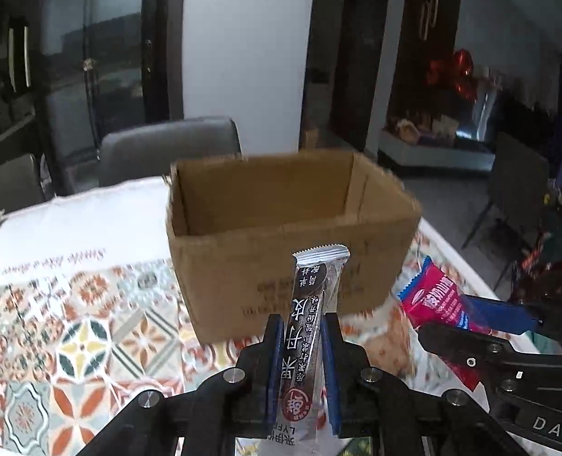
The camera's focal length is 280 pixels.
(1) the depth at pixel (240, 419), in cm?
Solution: 6.4 centimeters
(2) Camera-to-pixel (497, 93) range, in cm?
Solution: 228.4 centimeters
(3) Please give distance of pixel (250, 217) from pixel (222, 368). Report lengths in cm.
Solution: 19.4 centimeters
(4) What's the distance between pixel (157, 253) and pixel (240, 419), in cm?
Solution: 38.7 centimeters
